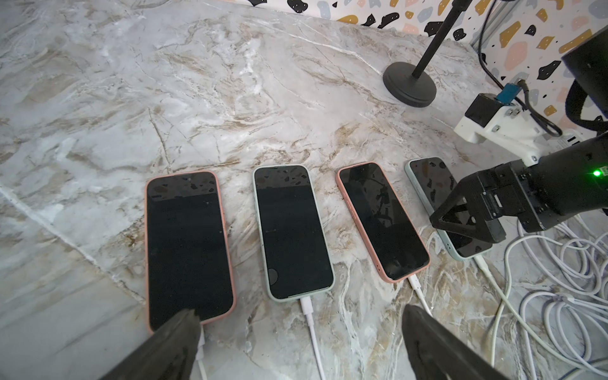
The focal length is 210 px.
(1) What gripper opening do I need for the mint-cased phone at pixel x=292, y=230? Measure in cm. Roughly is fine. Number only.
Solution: 7
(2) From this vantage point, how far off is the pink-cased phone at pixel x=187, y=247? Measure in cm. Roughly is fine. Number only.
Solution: 21
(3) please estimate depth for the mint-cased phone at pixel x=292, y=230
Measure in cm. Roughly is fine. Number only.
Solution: 24
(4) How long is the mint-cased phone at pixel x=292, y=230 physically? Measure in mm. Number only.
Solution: 146
